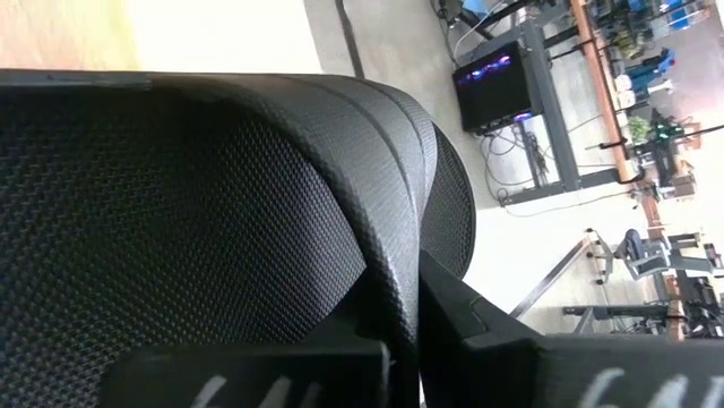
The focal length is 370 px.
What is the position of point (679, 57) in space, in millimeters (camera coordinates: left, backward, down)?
(-3048, -3570, -1455)

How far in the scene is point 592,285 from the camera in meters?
3.869

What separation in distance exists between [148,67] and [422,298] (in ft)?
0.973

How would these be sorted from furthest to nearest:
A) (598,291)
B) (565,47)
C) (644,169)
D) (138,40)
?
(598,291) → (565,47) → (644,169) → (138,40)

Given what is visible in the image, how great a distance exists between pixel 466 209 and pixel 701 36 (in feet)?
15.598

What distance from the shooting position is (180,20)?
0.993 ft

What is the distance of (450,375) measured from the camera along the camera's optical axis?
0.207 feet

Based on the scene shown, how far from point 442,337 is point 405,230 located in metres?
0.024

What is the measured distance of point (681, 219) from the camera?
3.847 metres

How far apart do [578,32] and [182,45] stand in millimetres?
2848

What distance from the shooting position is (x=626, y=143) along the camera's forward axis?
2306 mm

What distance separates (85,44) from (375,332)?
0.305 metres

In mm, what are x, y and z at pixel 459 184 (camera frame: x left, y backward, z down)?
(-43, -174, -10)

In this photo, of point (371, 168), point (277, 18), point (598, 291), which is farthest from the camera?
point (598, 291)

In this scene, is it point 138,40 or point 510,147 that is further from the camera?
point 510,147

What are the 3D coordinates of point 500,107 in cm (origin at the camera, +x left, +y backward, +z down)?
(-86.6, -241.8, -64.7)

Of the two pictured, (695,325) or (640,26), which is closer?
(640,26)

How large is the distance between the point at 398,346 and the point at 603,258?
15.538 ft

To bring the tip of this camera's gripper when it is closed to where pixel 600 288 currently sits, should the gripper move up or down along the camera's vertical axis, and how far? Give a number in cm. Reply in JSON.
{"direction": "down", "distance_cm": 89.6}

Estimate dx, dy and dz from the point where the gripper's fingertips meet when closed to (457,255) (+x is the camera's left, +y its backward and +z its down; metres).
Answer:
(-0.030, -0.059, 0.005)

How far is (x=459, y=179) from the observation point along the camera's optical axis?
0.174 metres

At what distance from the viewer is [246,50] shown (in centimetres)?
34.4

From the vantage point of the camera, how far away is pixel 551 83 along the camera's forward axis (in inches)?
92.25

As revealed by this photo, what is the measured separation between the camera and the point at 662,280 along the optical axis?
362.5 centimetres

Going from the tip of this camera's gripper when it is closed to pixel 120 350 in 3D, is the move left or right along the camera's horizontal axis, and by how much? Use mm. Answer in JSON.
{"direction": "left", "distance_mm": 84}

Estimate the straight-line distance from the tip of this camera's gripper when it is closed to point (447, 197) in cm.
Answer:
7.1

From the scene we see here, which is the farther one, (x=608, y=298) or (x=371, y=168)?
(x=608, y=298)
